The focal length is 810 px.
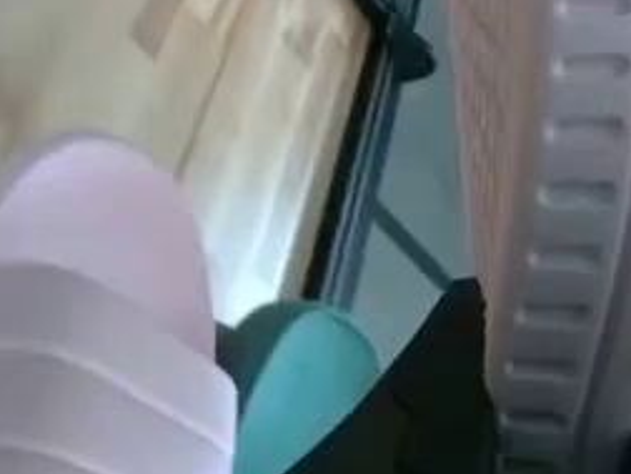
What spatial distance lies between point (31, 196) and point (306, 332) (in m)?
0.11

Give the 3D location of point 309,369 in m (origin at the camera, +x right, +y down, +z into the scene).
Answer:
(-0.001, 0.048, 0.312)

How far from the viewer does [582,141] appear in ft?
0.21

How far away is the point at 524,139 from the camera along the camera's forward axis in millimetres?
66

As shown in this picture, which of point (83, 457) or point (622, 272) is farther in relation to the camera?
point (83, 457)

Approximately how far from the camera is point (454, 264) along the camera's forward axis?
8.842 feet

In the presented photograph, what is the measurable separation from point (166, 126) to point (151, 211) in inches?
10.09

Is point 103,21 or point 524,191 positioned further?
point 103,21

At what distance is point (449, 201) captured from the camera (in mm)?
2696

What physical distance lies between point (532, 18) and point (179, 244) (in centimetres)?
22.6

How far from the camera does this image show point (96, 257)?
257 mm

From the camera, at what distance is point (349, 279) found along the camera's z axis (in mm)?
649

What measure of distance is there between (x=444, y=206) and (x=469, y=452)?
263.1 cm

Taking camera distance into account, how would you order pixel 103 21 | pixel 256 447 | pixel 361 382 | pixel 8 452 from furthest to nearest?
pixel 103 21 > pixel 361 382 > pixel 256 447 > pixel 8 452

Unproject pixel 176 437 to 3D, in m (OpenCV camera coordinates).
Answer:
(-0.035, 0.052, 0.230)

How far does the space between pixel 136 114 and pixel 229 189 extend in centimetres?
8.5

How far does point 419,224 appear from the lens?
8.295 ft

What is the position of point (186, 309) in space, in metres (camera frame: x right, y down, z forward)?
(-0.040, 0.023, 0.283)

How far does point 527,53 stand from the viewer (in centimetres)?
6.5

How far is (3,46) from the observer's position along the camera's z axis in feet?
1.43

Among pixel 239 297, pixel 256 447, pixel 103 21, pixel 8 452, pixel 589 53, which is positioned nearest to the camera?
pixel 589 53

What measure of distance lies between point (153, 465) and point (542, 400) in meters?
0.17

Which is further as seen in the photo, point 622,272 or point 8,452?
point 8,452
